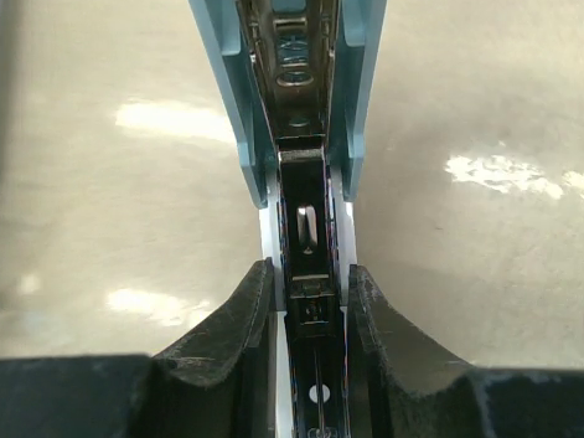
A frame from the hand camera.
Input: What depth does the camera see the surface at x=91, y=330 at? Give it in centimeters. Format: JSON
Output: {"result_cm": 20.0}
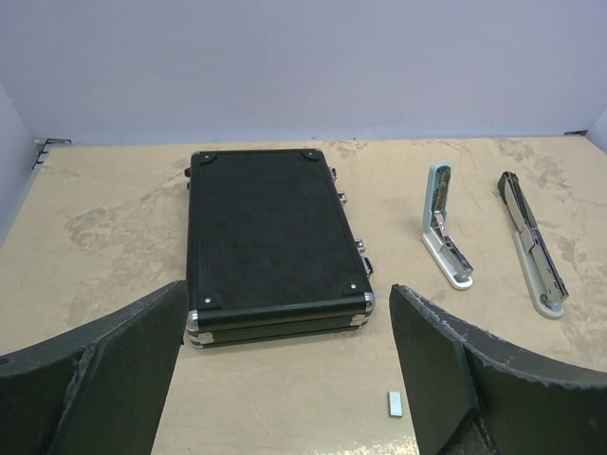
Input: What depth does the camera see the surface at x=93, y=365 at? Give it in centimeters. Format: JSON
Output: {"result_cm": 8.1}
